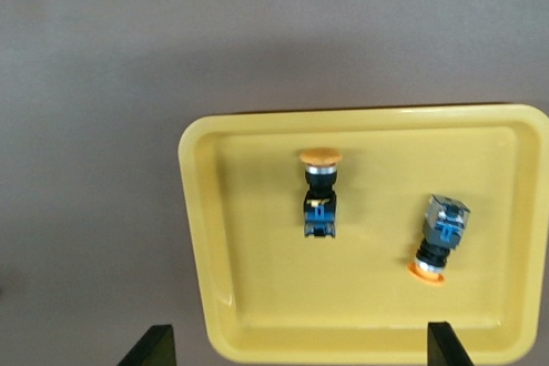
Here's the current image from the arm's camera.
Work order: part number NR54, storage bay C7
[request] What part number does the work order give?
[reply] NR54
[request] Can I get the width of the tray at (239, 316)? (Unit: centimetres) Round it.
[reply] 33 centimeters.
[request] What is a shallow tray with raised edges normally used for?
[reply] Holding or carrying items
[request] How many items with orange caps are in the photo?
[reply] Two
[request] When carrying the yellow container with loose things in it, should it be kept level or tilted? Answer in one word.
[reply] Level
